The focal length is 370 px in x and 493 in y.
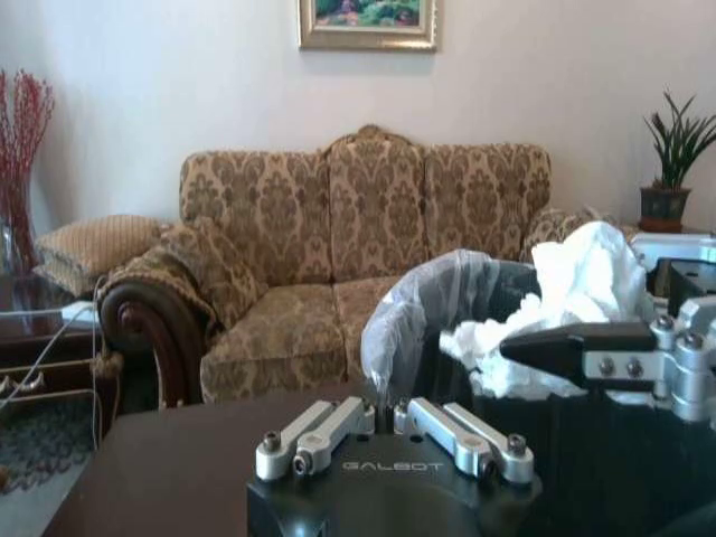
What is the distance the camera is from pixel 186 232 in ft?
4.882

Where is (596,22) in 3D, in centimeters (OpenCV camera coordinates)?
(152.9, -119.4, 235.5)

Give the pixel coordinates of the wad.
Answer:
[582,274]

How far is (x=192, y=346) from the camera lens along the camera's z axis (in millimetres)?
1369

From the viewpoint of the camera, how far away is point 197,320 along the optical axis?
139.6cm

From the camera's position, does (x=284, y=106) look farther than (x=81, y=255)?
Yes

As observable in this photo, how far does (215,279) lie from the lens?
148.4 cm

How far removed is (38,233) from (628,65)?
374.0 cm

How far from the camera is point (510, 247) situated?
6.878 feet

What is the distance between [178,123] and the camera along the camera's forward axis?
2052 mm

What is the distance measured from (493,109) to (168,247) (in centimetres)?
198.6

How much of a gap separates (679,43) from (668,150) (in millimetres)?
610

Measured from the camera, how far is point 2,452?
1.602 m

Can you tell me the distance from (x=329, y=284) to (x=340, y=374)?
1.971ft

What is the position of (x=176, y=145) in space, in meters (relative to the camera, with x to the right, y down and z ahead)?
(-1.060, -0.522, 2.070)

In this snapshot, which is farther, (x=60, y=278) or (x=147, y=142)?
(x=147, y=142)

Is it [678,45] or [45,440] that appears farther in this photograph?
[678,45]

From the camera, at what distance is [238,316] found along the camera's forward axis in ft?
4.972
